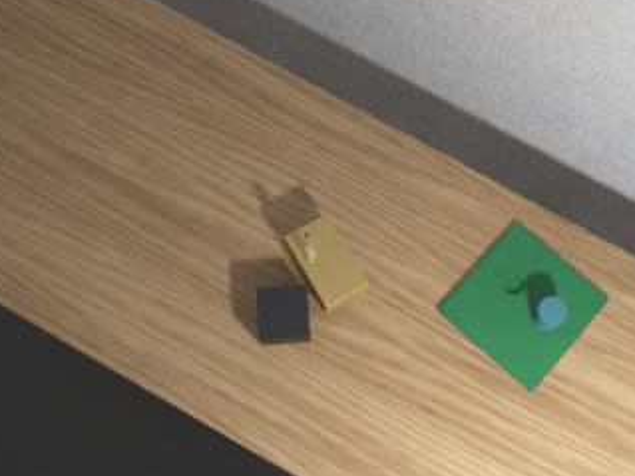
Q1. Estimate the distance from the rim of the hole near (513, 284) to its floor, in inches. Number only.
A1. 0.3

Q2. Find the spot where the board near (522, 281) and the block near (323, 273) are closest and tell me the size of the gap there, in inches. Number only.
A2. 4.3

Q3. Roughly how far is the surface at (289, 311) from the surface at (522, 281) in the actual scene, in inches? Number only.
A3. 13.8

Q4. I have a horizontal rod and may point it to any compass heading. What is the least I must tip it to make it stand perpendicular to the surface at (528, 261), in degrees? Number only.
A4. 90

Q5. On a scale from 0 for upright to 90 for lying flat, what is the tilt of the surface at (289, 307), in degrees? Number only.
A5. 90

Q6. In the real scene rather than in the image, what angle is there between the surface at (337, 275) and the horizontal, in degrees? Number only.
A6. 0

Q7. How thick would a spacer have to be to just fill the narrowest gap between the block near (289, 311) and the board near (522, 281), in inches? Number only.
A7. 7.5

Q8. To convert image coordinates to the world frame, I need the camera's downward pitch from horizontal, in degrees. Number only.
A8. 71

